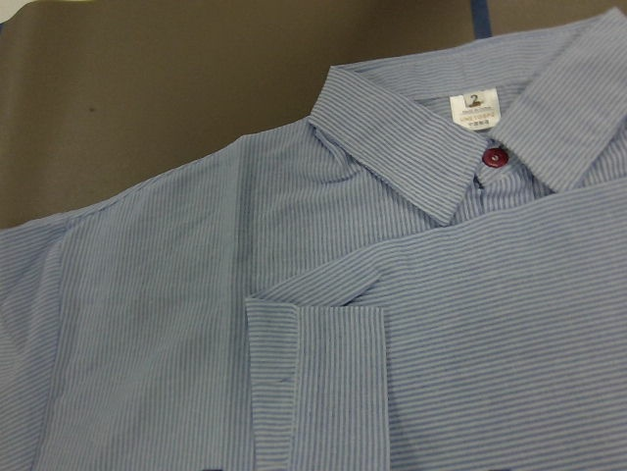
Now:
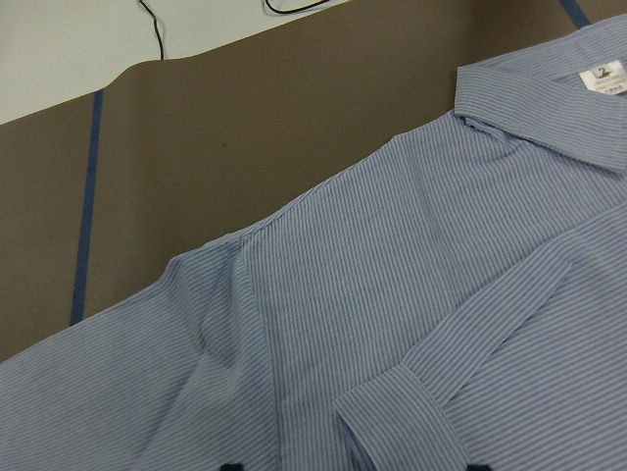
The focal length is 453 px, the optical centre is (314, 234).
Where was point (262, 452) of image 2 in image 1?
[27, 442]
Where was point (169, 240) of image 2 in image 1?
[12, 207]
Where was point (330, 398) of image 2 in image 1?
[100, 404]
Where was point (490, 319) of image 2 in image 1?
[262, 357]
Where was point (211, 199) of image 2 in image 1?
[60, 170]
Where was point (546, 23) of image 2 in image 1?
[441, 27]
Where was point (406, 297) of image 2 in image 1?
[196, 316]
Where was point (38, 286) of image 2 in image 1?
out of view
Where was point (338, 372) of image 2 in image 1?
[115, 379]
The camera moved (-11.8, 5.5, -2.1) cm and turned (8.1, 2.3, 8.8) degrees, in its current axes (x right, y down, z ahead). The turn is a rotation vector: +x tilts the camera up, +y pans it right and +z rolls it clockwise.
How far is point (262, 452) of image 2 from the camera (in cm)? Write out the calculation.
Same point in image 1: (27, 442)
Lens distortion: small
Corrected for the turn = (27, 442) rotated by (-8.1, -2.3, -8.8) degrees = (18, 582)
Shift in x = 18 - 262 = -244 px
Pixels from centre = 18 - 314 = -296 px
Depth = (focal length * move right - pixels from centre * move ahead) / shift = (453 * (-11.8) - (-296) * (-2.1)) / (-244) = (-5345.4 - 621.6) / (-244) = -5967 / (-244) = 24.5 cm
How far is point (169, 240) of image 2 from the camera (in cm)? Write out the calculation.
Same point in image 1: (12, 207)
Lens distortion: small
Corrected for the turn = (12, 207) rotated by (-8.1, -2.3, -8.8) degrees = (-13, 321)
Shift in x = -13 - 169 = -182 px
Pixels from centre = -13 - 314 = -327 px
Depth = (focal length * move right - pixels from centre * move ahead) / shift = (453 * (-11.8) - (-327) * (-2.1)) / (-182) = (-5345.4 - 686.7) / (-182) = -6032.1 / (-182) = 33.1 cm
